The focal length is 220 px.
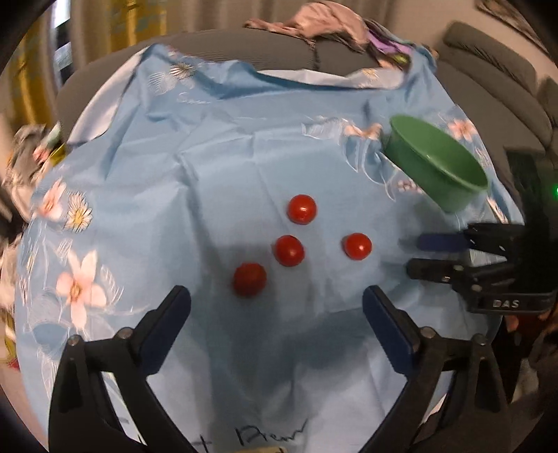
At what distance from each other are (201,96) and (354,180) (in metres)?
0.423

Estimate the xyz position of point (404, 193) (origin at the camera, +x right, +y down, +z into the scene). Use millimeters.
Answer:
(167, -46, 250)

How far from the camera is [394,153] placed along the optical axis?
0.270 m

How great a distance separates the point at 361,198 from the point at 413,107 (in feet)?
2.105

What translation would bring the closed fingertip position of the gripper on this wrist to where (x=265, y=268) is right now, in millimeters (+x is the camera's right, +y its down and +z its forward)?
(-13, 3, 65)

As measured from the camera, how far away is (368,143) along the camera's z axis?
0.302 m

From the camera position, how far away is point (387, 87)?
0.538 m

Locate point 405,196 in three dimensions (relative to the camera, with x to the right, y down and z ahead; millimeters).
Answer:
(167, -41, 247)

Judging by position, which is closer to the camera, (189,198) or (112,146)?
(189,198)

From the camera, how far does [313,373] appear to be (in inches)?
4.54

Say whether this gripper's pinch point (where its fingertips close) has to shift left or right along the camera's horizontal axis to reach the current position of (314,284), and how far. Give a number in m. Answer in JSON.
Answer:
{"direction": "right", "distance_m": 0.032}

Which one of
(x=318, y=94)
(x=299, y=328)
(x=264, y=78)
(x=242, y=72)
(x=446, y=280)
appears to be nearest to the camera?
(x=446, y=280)

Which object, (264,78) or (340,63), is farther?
(340,63)

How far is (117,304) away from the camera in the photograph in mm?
150

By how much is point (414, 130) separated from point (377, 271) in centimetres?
32.1

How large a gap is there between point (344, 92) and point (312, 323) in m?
0.658

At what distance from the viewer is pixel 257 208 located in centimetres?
24.0

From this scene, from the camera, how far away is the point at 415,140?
1.132ft

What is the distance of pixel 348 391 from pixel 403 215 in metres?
0.216

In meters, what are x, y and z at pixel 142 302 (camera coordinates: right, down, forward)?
(-0.125, 0.068, 0.157)

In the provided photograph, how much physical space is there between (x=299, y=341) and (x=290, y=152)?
0.841 feet

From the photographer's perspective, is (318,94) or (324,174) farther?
(318,94)

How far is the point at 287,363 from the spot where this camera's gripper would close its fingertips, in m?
0.062

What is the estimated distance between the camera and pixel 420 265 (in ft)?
0.480

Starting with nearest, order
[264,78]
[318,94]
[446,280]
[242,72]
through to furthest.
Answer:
[446,280] < [242,72] < [264,78] < [318,94]

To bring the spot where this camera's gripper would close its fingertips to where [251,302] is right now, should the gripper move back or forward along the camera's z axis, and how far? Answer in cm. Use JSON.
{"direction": "forward", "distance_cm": 4.2}

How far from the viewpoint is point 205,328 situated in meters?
0.152
